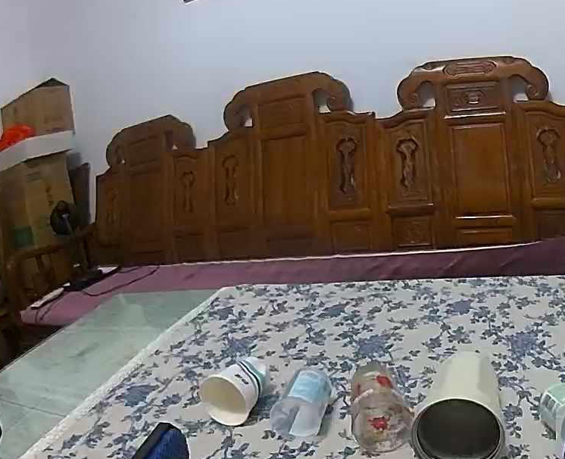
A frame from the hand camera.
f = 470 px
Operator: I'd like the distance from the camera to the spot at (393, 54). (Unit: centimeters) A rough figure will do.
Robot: approx. 157 cm
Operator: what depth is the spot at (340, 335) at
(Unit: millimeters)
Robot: approx. 740 mm
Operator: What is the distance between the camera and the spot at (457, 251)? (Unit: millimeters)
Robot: approx. 1392 mm
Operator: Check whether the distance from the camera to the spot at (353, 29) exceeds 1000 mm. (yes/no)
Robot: yes
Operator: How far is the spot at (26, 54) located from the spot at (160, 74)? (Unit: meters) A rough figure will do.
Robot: approx. 1.13 m
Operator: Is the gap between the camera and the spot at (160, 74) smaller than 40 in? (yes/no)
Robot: no
